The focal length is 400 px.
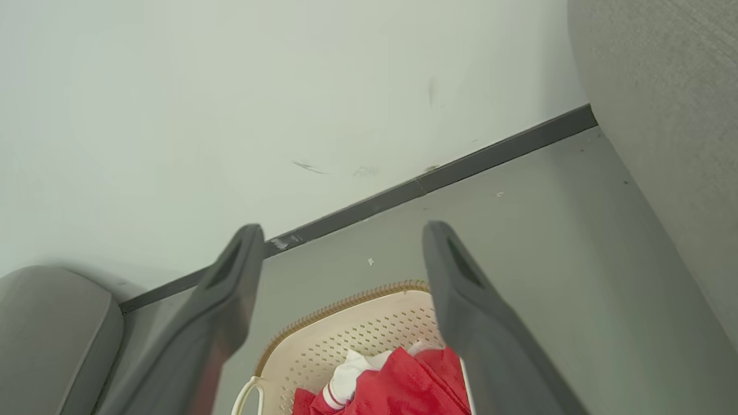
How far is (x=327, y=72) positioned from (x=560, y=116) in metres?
0.35

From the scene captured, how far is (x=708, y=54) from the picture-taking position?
0.780 ft

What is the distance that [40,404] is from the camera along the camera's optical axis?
2.466 feet

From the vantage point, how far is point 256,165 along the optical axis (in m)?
0.72

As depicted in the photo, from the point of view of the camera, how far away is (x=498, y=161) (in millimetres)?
707

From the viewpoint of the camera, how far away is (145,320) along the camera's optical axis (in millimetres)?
1054

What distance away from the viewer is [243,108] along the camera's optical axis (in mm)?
632

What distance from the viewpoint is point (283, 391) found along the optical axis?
525mm

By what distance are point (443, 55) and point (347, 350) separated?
425 millimetres

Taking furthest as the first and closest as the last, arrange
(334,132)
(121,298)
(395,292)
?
(121,298), (334,132), (395,292)

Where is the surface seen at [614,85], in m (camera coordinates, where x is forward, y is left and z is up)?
(0.364, -0.206, 0.103)

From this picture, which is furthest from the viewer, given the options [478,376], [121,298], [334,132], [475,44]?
[121,298]

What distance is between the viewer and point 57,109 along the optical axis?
63.4 centimetres

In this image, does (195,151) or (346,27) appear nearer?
(346,27)

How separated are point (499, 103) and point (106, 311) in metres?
1.05

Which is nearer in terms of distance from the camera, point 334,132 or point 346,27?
point 346,27

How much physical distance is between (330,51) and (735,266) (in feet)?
1.58

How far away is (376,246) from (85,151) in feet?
1.90

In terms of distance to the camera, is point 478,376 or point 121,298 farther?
point 121,298

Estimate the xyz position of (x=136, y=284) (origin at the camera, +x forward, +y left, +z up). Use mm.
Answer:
(1050, 644, -214)

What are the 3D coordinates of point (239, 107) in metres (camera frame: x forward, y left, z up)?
(0.630, 0.205, 0.160)

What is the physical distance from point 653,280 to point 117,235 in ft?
3.29

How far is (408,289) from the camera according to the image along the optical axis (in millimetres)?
464
